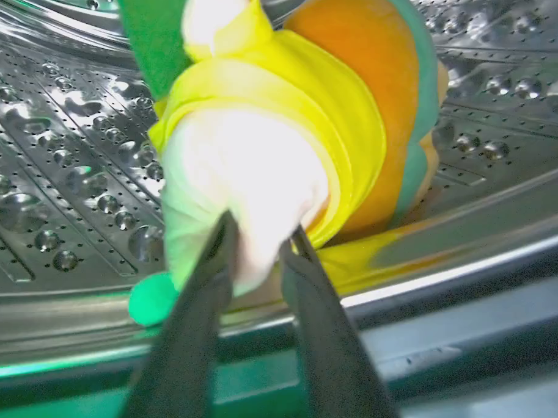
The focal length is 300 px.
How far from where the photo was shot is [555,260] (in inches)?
3.35

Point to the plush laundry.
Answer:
[272,93]

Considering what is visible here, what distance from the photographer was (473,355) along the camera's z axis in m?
0.084

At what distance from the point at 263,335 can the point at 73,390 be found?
5.3 centimetres

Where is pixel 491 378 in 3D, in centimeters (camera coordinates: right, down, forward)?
(5.6, 4.5, 8.0)

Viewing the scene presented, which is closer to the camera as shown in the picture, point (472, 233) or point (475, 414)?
point (475, 414)

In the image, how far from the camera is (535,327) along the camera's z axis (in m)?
0.081

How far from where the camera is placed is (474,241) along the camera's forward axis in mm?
99

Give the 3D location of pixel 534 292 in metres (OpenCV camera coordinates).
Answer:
(0.070, 0.023, 0.084)

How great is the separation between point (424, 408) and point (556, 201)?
0.076 metres

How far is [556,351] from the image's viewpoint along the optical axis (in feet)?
0.258

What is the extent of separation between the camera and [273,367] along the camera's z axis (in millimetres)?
87

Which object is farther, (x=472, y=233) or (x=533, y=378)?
(x=472, y=233)

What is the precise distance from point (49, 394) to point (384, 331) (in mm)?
92

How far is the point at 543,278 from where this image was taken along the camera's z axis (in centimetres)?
8.4

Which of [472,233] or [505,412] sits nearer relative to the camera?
[505,412]

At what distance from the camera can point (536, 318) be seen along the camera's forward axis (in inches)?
3.22

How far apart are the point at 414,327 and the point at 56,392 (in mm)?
99
